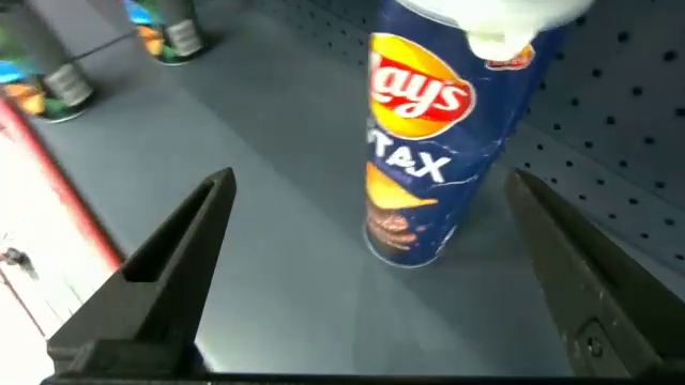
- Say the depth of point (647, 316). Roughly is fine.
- Point (647, 316) sits 7 centimeters from the camera.
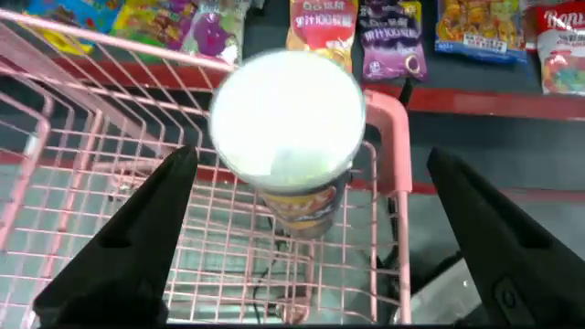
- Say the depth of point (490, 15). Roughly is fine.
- Point (490, 15) sits 51 centimeters from the camera.
